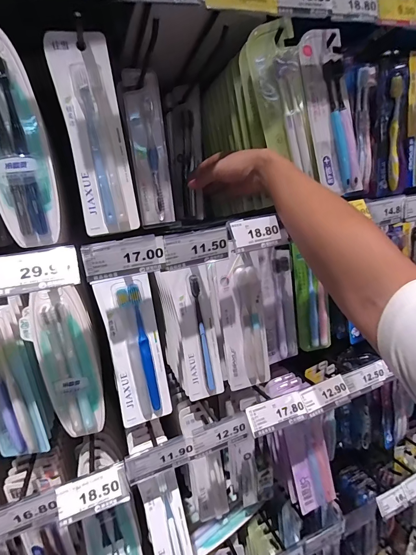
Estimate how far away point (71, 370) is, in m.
0.393
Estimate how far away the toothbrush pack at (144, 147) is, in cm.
50.5
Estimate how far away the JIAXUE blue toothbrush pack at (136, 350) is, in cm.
41.8
